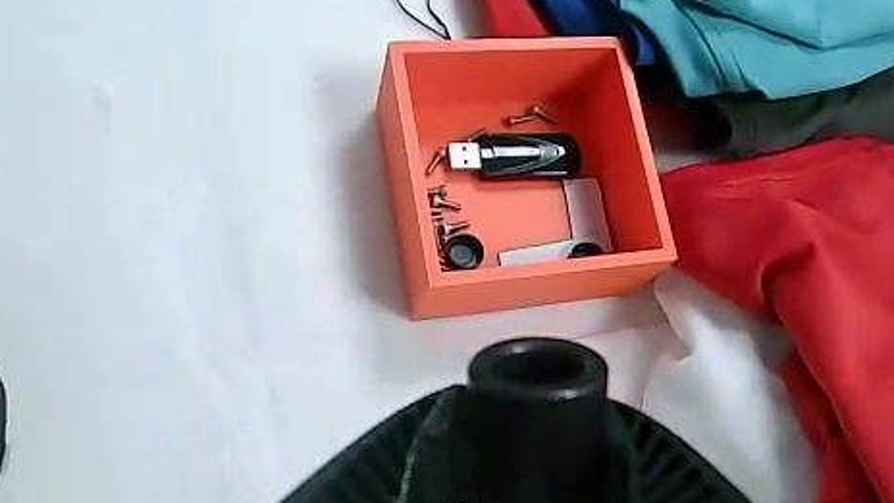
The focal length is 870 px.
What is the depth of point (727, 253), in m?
0.345
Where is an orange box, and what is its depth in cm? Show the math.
Position in the image: (449, 89)
Endpoints: (502, 38), (545, 303)
Span in pixels = sqrt((545 - 502)^2 + (303 - 38)^2) = 268 px
True span: about 10.8 cm
Depth = focal length * true span / span in pixels = 870 * 10.8 / 268 = 35.1 cm
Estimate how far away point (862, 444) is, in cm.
29.6
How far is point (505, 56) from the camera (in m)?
0.354
